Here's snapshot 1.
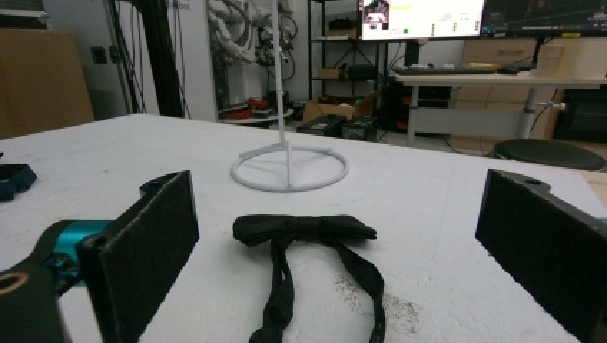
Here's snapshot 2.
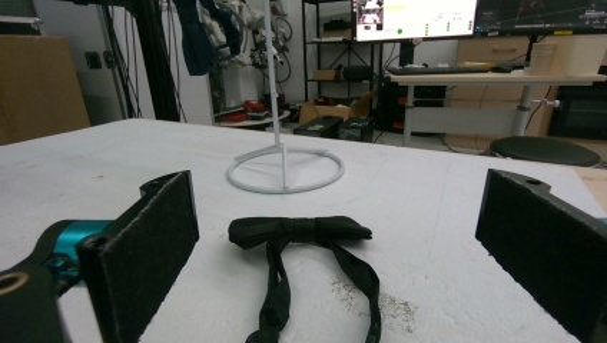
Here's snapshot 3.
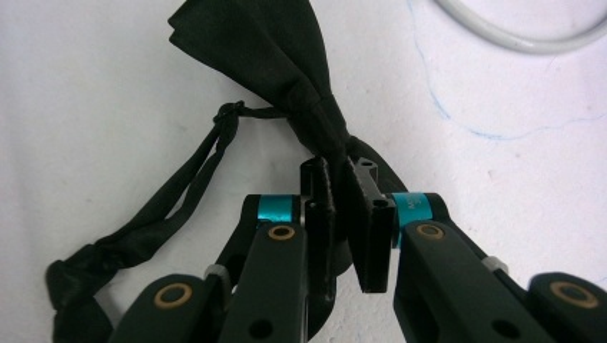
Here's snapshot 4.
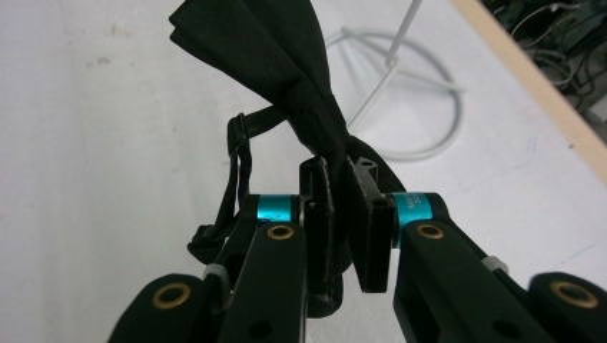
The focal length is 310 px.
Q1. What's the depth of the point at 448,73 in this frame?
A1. about 28 centimetres

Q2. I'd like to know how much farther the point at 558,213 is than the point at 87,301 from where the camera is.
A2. about 7 centimetres

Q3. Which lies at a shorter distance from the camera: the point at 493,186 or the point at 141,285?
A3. the point at 141,285

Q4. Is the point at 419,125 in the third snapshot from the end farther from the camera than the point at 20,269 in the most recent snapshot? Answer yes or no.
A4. yes

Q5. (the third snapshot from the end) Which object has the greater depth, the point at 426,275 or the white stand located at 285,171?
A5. the white stand located at 285,171

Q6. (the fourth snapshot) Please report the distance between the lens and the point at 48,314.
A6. about 16 centimetres

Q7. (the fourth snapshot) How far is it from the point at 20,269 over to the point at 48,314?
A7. about 3 centimetres

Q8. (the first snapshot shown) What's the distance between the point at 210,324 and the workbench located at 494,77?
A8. about 148 centimetres

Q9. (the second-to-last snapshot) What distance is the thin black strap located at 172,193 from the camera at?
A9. about 11 centimetres

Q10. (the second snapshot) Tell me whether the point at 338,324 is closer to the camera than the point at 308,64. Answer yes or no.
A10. yes

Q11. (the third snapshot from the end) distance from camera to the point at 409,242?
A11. about 23 centimetres

